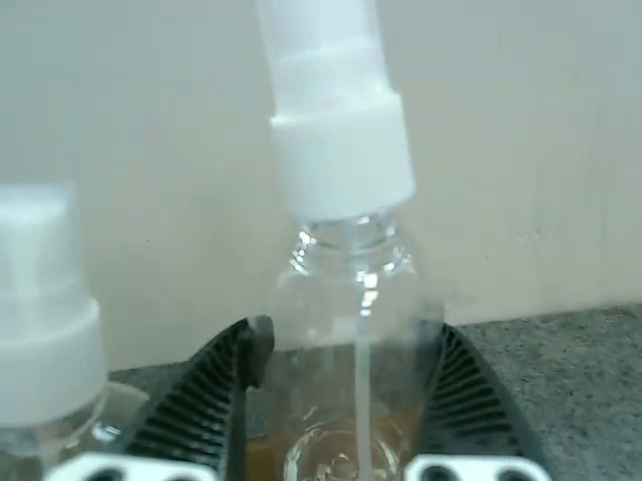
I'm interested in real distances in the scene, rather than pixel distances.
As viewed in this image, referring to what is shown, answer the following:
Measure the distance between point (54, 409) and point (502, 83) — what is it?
21.0 cm

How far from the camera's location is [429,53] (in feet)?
0.661

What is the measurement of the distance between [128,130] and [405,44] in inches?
5.00

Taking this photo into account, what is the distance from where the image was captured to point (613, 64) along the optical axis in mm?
214

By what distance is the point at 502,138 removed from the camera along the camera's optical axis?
0.733 feet

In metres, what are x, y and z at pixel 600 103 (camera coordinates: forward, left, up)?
(0.222, -0.131, 0.067)

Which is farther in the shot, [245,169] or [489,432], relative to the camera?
[245,169]

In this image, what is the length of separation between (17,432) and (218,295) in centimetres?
15.8

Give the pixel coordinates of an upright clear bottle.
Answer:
[351,292]

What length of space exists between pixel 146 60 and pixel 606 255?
25.9 centimetres

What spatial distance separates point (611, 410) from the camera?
0.206 meters

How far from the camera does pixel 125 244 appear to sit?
222mm

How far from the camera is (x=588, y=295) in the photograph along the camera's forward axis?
0.271m

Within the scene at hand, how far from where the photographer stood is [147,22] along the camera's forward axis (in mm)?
181

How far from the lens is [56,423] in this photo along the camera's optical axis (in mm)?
86

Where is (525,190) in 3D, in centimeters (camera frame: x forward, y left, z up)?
(23.7, -10.1, 2.6)

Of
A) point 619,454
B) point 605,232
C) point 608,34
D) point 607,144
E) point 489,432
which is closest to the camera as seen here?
point 489,432

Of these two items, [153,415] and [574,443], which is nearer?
[153,415]
